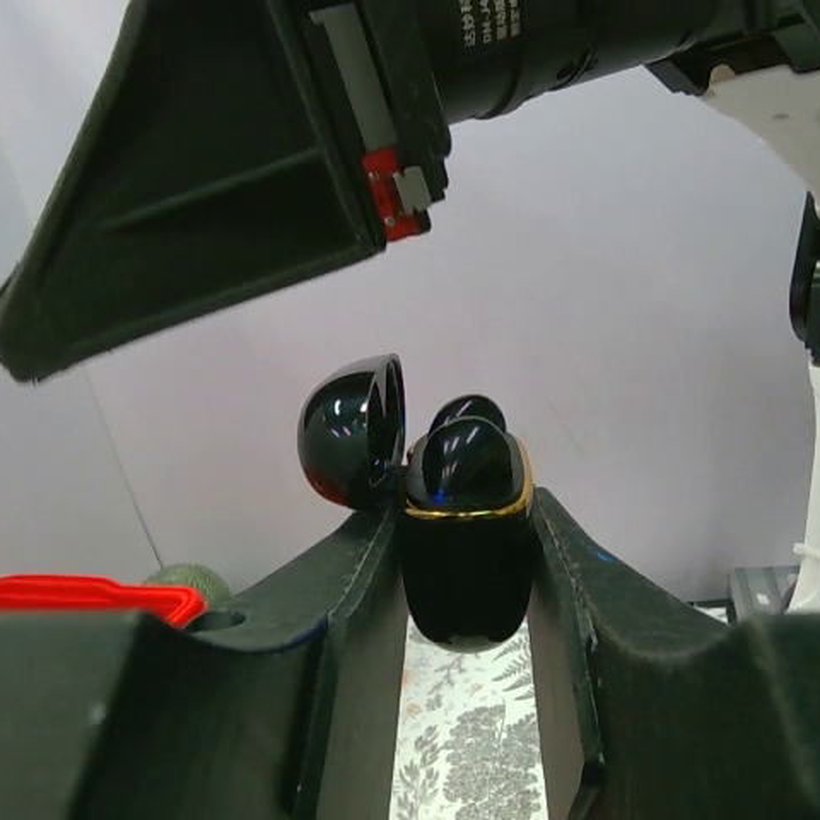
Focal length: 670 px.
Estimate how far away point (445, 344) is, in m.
0.72
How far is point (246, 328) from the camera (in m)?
0.77
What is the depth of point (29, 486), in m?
0.75
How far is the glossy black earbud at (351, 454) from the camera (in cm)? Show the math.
True size: about 2.3 cm
Edge pixels: (351, 366), (351, 508)
Size in pixels = 508 - 366 = 142 px
Depth = focal length * true size / size in pixels = 670 * 2.3 / 142 = 10.9 cm
